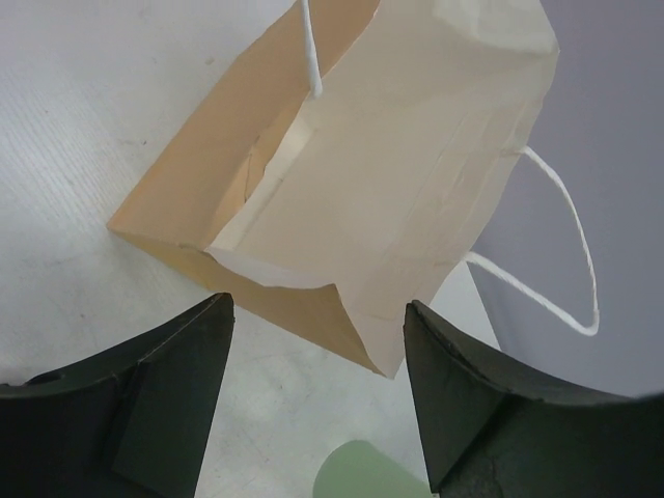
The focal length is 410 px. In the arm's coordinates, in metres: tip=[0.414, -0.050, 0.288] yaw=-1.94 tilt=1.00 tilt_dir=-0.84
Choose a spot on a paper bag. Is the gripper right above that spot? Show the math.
Paper bag: at (384, 218)
Going straight down, the gripper lands at: (304, 297)
Offset right in the image ≈ 0.100 m
Offset up in the image ≈ 0.036 m
Image right, in the arm's axes = (cos(yaw), sin(yaw)) = (cos(-1.94), sin(-1.94)) = (-0.361, -0.933)
Image up, in the arm's axes = (-sin(yaw), cos(yaw)) = (0.933, -0.361)
Move = offset right * image right + offset up * image up = 0.100 * (-0.361, -0.933) + 0.036 * (0.933, -0.361) = (-0.003, -0.106) m
Goal = tip + move = (0.414, -0.050) + (-0.003, -0.106) = (0.411, -0.156) m
Distance to move = sqrt((-0.003)^2 + (-0.106)^2) = 0.106 m
Lined up (within 0.02 m)? 0.106 >= 0.02, so no
